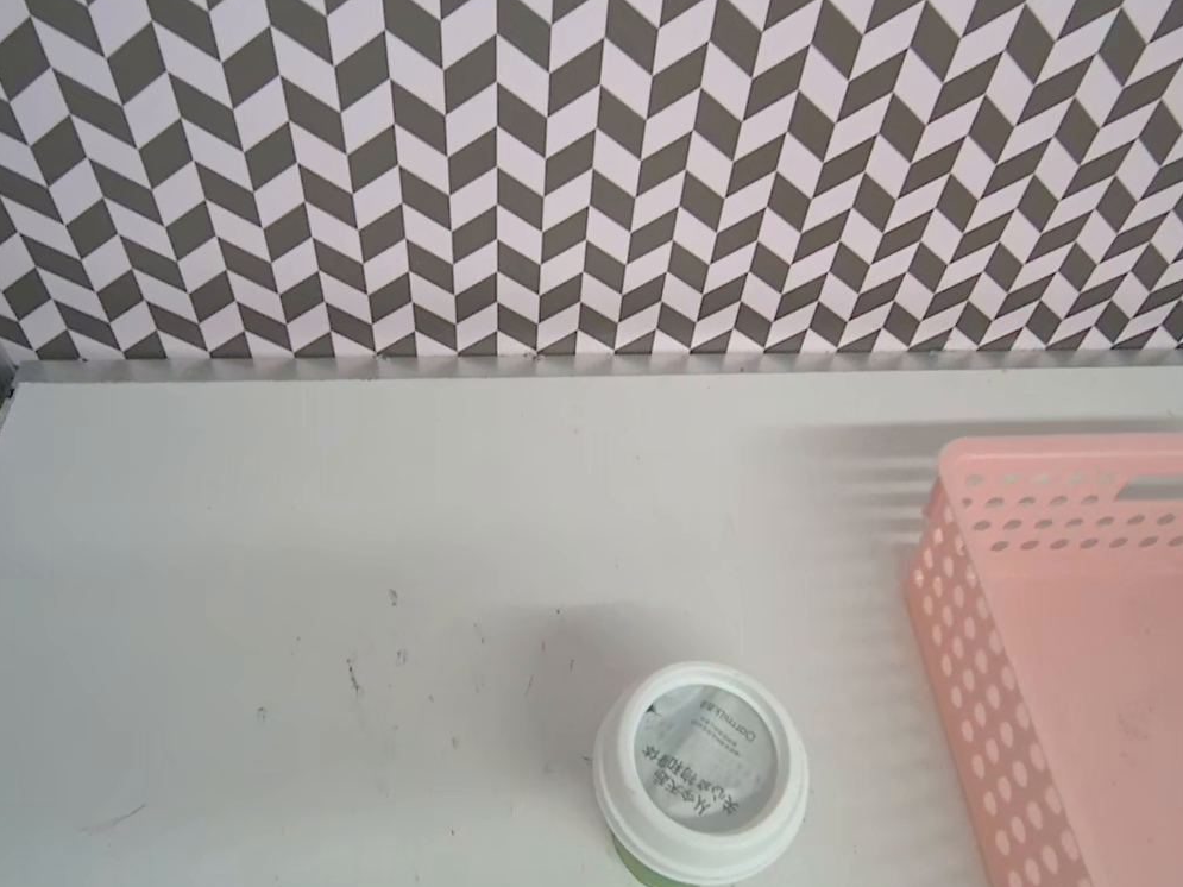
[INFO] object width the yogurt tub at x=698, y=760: 0.07 m
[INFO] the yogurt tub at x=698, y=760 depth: 0.28 m
